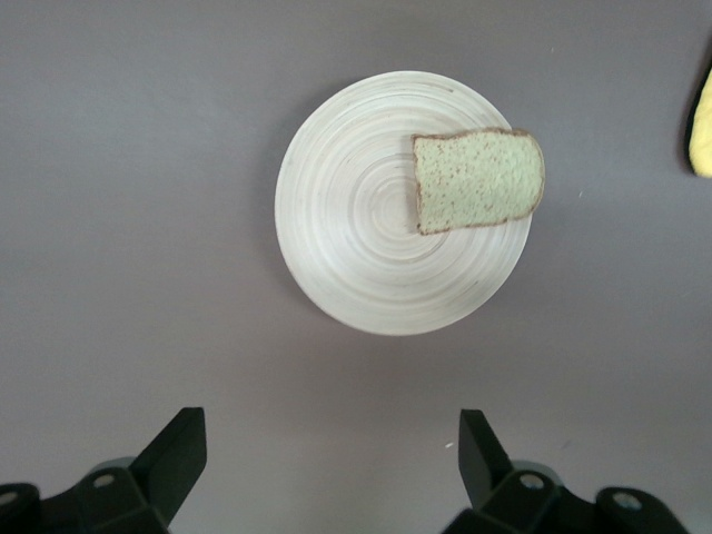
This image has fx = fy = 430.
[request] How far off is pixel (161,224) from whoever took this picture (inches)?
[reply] 19.8 inches.
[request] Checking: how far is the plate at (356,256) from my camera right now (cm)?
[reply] Somewhere near 53.1 centimeters.
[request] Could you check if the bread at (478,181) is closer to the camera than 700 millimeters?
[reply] yes
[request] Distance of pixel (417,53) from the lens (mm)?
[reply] Roughly 497 millimeters.
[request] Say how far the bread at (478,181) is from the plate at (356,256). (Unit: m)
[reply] 0.168 meters
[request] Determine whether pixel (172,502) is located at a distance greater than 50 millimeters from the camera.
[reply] yes
